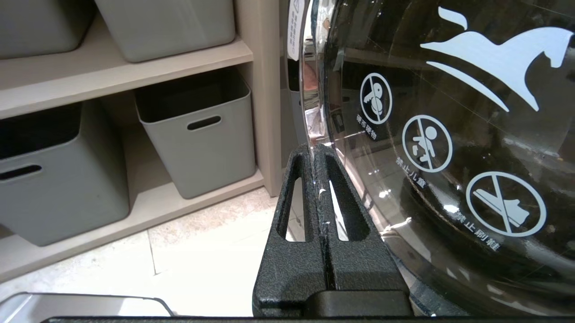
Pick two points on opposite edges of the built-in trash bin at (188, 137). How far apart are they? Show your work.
Real size ≈ 23.3 cm
Endpoints: (154, 145), (251, 123)
Apparent size = √((251 − 154)² + (145 − 123)²) = 99 px
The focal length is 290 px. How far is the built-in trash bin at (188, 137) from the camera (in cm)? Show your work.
Depth = focal length × real size / apparent size = 290 × 23.3 / 99 = 68.3 cm
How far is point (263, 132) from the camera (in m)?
0.731
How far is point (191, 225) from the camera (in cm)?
83.2
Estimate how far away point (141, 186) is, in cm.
86.7
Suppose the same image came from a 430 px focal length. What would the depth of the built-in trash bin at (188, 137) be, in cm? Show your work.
Depth = focal length × real size / apparent size = 430 × 23.3 / 99 = 101.2 cm
